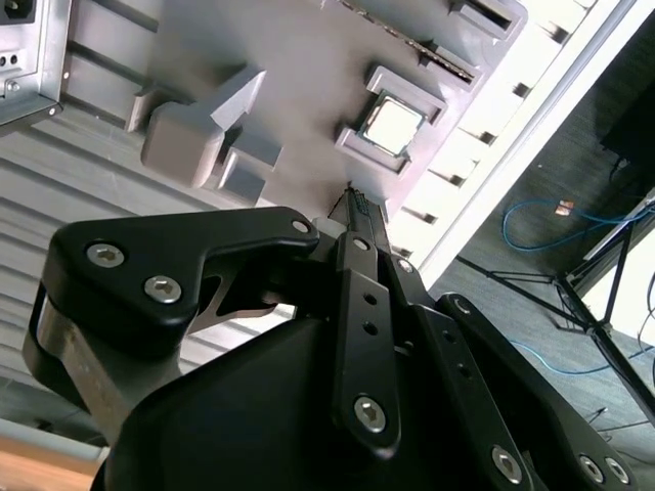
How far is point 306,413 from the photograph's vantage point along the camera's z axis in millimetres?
68

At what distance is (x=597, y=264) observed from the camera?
1201 millimetres

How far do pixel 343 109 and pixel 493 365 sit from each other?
23.7cm

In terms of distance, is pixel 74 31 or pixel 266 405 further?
pixel 74 31

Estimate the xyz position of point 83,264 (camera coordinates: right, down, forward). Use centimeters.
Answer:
(-4.3, 0.4, 7.1)

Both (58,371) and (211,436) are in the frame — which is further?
(58,371)

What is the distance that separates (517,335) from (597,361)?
38.5 cm

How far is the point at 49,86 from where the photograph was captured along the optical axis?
0.968 ft

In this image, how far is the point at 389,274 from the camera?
0.12m

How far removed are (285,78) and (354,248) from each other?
0.688 ft

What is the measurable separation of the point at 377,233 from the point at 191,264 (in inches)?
3.04

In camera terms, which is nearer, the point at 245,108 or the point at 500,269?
the point at 245,108

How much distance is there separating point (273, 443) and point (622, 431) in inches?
95.03

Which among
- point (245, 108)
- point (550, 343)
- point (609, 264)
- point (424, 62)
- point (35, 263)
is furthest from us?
point (550, 343)

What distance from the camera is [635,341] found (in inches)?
56.00

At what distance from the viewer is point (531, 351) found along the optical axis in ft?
5.21

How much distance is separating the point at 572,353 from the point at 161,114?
1.83 m

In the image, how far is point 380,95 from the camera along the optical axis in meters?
0.28

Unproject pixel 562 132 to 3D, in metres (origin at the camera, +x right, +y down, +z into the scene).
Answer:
(0.674, -0.314, 1.148)

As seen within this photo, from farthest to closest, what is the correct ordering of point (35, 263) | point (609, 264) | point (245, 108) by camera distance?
1. point (609, 264)
2. point (35, 263)
3. point (245, 108)

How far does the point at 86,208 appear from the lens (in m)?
0.36

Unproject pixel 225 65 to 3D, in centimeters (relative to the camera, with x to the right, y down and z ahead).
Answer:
(-7.1, -12.5, 28.6)

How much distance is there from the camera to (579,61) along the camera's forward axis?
0.28m
